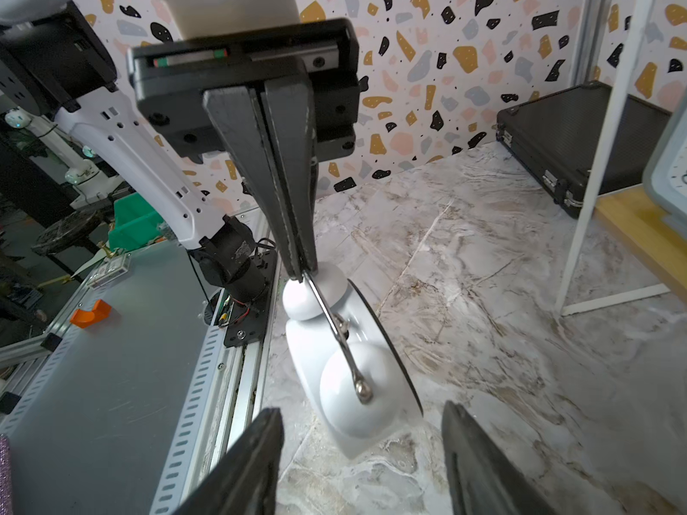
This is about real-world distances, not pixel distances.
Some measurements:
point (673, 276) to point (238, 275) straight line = 50 cm.
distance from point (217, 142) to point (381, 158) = 63 cm.
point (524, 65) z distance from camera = 60 cm.
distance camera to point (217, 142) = 16 cm.
